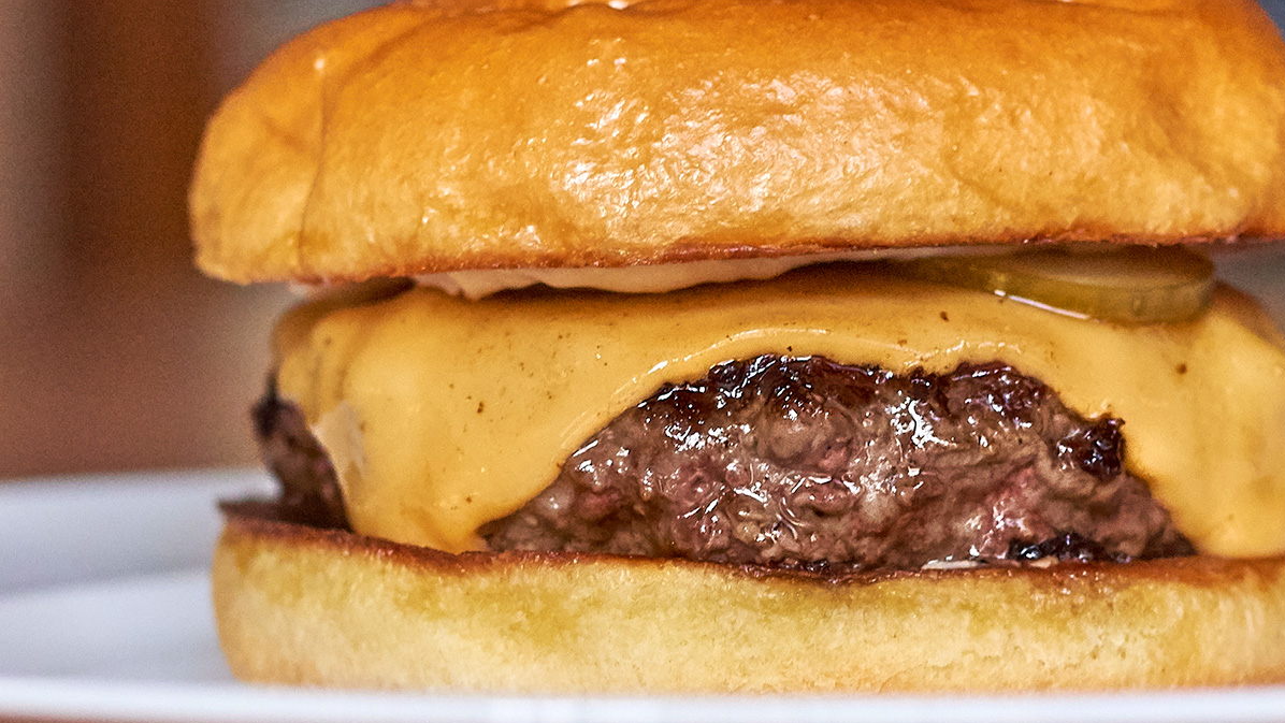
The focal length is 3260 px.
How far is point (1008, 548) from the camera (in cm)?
30.6
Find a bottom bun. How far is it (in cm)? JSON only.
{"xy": [785, 620], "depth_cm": 29.4}
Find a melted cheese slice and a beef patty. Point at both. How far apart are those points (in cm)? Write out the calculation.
Melted cheese slice: at (598, 353), depth ≈ 30.5 cm
Beef patty: at (814, 476), depth ≈ 30.2 cm
Difference across the image ≈ 2.3 cm
Depth difference = 30.5 − 30.2 = 0.3 cm
Distance = √(difference across the image² + depth difference²) = √(2.3² + 0.3²) = 2.3 cm
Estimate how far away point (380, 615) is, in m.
0.305
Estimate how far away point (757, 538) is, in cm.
30.3
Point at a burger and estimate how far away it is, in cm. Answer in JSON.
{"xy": [789, 331], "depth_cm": 30.1}
